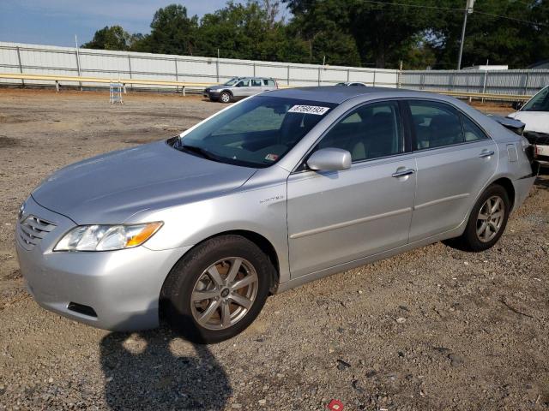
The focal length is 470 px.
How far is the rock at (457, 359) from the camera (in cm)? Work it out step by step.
Edges: (448, 358), (464, 358)
Real size ≈ 10.2 cm
Apparent size = 464 − 448 = 16 px
Distance from the camera = focal length × real size ÷ apparent size = 470 × 10.2 ÷ 16 = 299.6 cm
